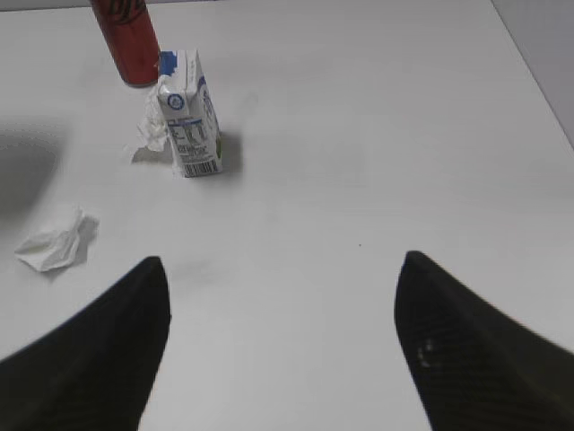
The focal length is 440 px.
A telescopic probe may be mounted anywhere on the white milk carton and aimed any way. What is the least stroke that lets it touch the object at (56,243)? 92 mm
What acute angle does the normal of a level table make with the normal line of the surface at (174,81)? 6 degrees
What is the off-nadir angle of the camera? 35 degrees
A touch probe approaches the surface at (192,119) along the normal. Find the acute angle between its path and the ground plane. 6 degrees
